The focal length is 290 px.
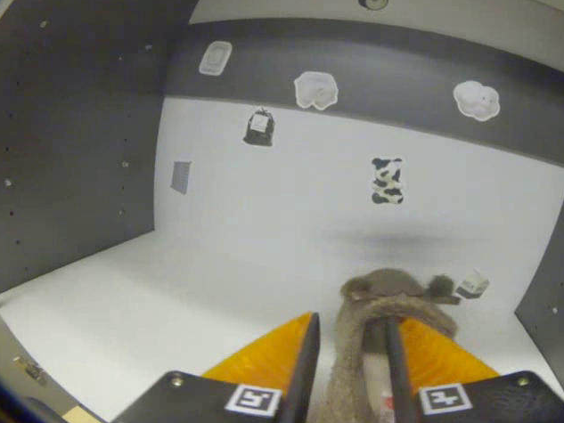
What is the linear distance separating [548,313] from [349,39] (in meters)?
0.386

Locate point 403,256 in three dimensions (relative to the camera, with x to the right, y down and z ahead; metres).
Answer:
(0.125, 0.056, 0.277)

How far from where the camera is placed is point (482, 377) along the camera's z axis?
0.211 feet

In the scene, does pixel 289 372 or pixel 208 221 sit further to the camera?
pixel 208 221

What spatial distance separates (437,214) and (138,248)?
36.7cm

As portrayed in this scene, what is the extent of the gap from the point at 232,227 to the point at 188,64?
24.0cm

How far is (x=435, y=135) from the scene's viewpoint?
23.5 centimetres

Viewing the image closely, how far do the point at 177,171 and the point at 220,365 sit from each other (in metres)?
0.313

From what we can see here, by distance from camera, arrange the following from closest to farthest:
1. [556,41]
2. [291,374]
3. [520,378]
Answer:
[520,378] < [291,374] < [556,41]

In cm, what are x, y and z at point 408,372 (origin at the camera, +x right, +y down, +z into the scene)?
(4.0, 6.6, 7.9)

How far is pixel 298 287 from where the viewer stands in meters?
0.314

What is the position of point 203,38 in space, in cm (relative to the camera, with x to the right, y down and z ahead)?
(-11.6, -24.0, 29.3)

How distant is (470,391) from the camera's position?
54 mm

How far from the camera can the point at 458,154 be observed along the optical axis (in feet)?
0.755

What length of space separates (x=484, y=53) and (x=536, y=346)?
1.163 ft

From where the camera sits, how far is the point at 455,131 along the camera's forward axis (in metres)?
0.225

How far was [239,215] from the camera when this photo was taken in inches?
13.33

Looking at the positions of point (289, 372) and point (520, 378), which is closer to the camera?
point (520, 378)

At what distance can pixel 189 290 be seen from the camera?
0.917 ft

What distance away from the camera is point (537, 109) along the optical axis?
18.1cm

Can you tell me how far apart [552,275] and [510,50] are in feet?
0.910

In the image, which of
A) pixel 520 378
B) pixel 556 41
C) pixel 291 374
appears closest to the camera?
pixel 520 378

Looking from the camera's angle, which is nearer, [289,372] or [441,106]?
[289,372]
